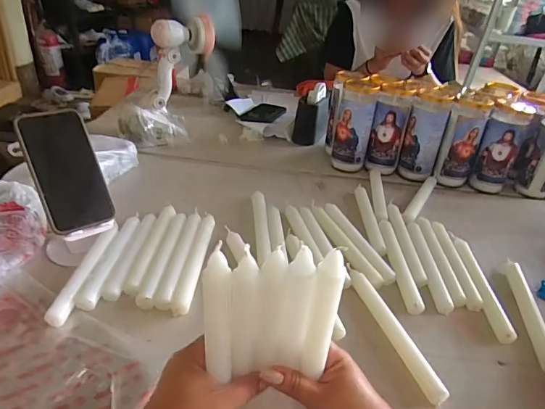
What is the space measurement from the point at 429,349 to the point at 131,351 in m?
0.349

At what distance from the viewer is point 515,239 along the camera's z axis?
73.6cm

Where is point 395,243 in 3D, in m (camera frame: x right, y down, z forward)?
(0.196, 0.062, 0.661)

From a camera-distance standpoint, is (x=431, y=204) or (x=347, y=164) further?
(x=347, y=164)

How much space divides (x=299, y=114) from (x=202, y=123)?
0.258m

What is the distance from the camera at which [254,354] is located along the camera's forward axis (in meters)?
0.361

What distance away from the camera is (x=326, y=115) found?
40.63 inches

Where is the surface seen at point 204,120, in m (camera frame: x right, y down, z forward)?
(-0.183, -0.225, 1.116)

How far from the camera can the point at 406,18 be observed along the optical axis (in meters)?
1.451

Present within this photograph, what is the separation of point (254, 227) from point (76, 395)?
343mm

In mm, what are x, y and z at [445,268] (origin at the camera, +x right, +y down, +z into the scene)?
(257, 95, 613)

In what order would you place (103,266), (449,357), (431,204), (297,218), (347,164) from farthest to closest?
1. (347,164)
2. (431,204)
3. (297,218)
4. (103,266)
5. (449,357)

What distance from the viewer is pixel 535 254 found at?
2.313 feet

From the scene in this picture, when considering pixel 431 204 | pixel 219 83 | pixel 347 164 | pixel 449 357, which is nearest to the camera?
pixel 449 357

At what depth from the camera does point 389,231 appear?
27.18 inches

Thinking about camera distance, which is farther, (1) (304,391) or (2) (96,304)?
(2) (96,304)

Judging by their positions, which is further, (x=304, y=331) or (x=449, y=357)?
(x=449, y=357)

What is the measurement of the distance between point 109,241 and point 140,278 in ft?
0.335

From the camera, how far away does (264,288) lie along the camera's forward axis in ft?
1.029

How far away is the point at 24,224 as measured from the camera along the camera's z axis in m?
0.578

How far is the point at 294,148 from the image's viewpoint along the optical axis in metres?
1.029

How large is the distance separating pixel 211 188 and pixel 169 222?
5.92 inches

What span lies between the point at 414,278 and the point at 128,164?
1.880ft
